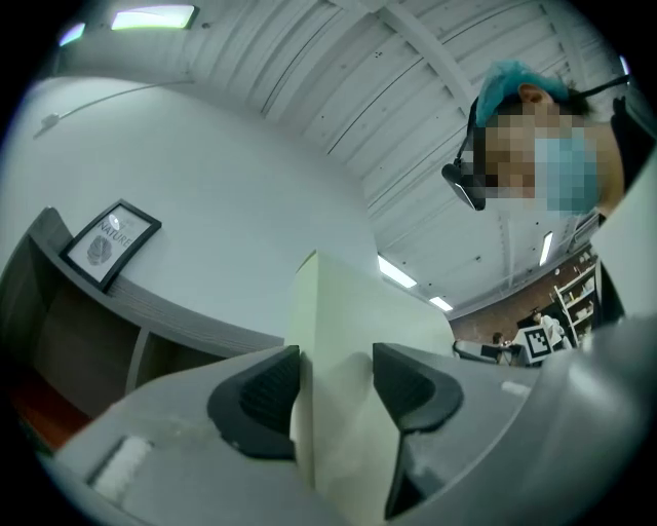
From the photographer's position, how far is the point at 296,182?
69.1 centimetres

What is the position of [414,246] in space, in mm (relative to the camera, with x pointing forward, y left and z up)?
(2197, -1237, 336)

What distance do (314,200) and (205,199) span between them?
18.57 inches

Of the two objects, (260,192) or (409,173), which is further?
(409,173)

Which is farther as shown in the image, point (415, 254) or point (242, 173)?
point (415, 254)

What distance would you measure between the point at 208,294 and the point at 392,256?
2.457 m

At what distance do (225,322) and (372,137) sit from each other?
5.466 feet

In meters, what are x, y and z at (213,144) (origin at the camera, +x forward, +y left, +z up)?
(0.449, 0.510, 0.525)

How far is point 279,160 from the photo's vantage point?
701 millimetres

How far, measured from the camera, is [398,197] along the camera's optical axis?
160.6cm

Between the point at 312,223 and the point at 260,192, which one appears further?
the point at 312,223

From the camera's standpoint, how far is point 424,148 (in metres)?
1.149

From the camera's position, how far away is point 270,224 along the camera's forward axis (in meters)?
0.469

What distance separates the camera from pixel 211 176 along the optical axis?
394 mm

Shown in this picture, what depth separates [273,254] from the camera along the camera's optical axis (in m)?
0.425

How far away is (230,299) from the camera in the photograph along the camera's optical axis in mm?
295

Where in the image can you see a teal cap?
(510,80)

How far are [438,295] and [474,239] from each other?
6.257ft
